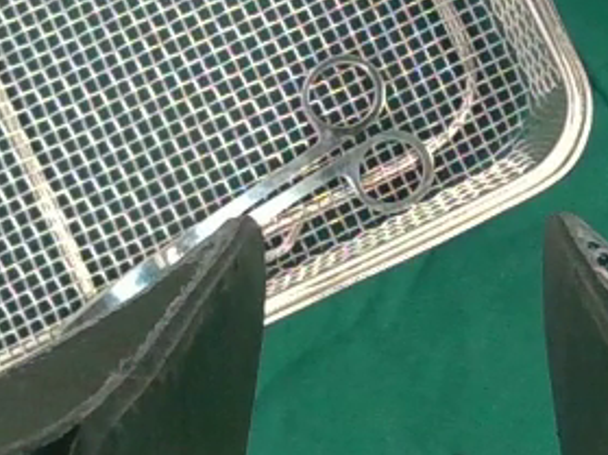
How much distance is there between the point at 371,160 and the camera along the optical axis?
320 mm

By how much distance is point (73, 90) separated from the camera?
13.04 inches

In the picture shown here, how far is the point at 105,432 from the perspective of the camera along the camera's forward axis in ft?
0.252

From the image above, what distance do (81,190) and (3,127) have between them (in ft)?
0.113

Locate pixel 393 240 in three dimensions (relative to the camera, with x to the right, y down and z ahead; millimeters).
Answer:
(25, 3, 257)

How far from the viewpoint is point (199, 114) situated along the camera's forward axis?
1.078 feet

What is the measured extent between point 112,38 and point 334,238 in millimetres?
103

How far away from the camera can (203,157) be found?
12.81 inches

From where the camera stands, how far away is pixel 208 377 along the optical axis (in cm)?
11.0

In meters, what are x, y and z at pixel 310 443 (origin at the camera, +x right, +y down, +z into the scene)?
(0.003, 0.072, 0.332)

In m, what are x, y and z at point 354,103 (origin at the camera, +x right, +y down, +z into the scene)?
(0.017, -0.042, 0.317)

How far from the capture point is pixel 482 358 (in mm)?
324

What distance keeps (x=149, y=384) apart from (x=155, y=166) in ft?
0.804

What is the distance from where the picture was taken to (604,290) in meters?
0.106

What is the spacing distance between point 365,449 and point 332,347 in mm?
36

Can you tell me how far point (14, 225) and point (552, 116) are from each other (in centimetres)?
18.8

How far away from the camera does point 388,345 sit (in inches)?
12.88

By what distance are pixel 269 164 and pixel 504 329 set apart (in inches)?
3.87
